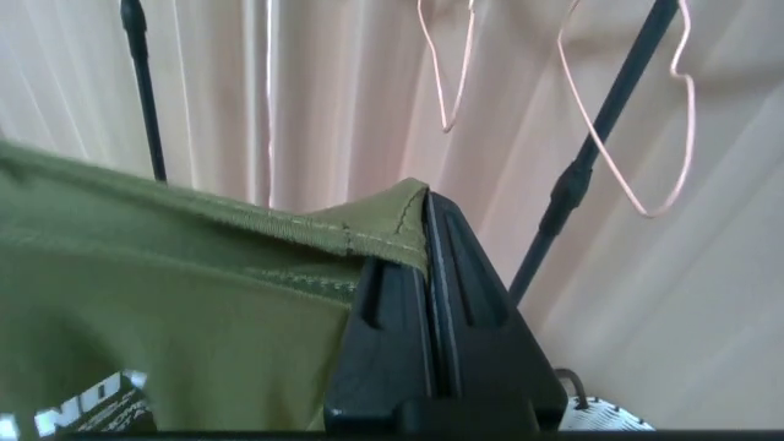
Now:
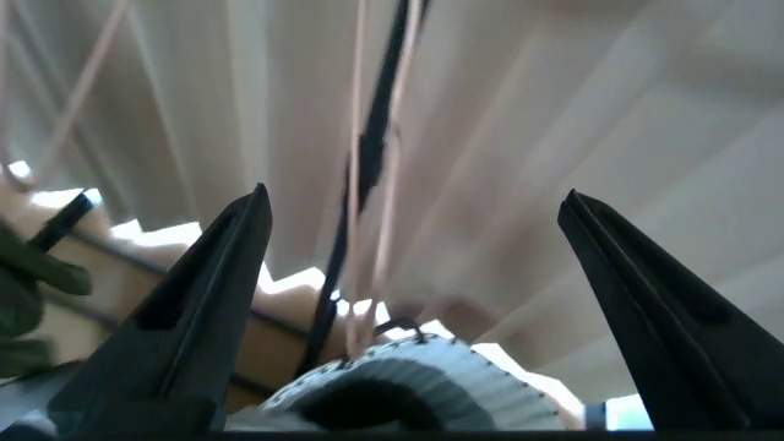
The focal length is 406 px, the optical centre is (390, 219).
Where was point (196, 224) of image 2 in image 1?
hidden
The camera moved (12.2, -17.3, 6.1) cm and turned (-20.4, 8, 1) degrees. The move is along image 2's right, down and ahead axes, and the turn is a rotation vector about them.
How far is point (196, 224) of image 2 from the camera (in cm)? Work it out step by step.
Same point in image 1: hidden, so can't triangulate
Estimated depth ≈ 103.3 cm
